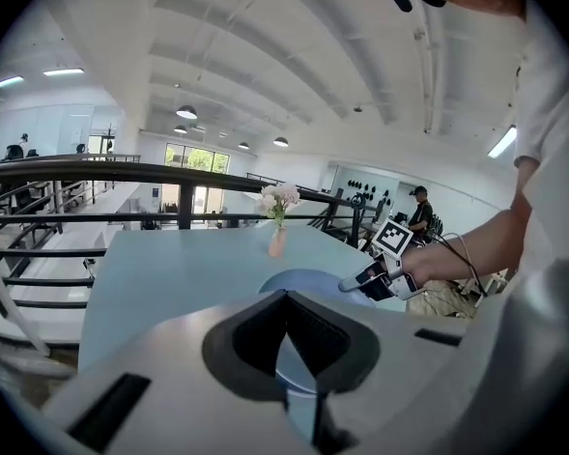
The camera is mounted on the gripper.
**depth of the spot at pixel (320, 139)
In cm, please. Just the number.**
472.0

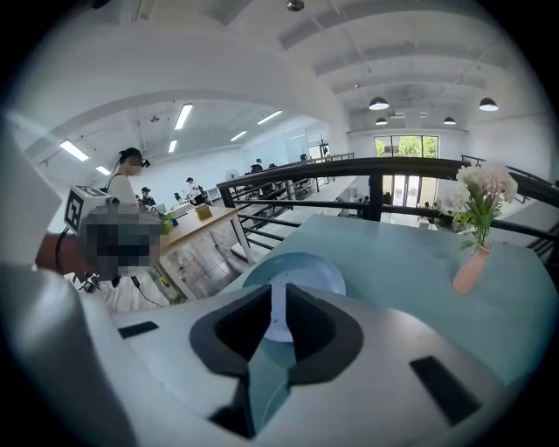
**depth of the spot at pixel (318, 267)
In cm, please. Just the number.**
34.8

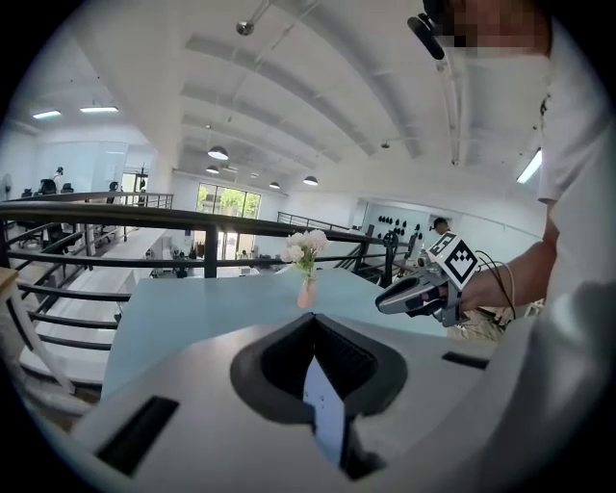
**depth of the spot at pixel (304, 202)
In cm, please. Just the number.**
649.1

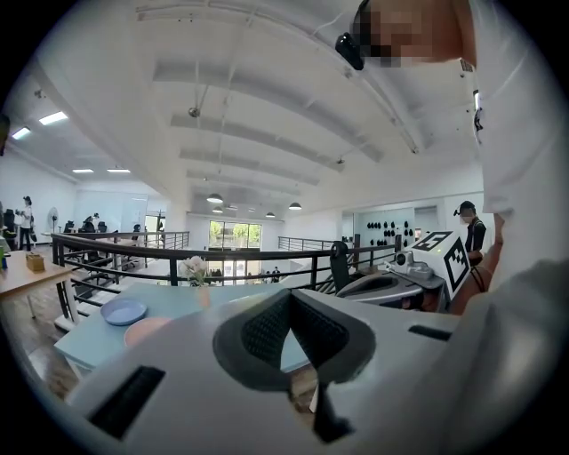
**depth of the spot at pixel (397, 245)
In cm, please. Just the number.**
283.4

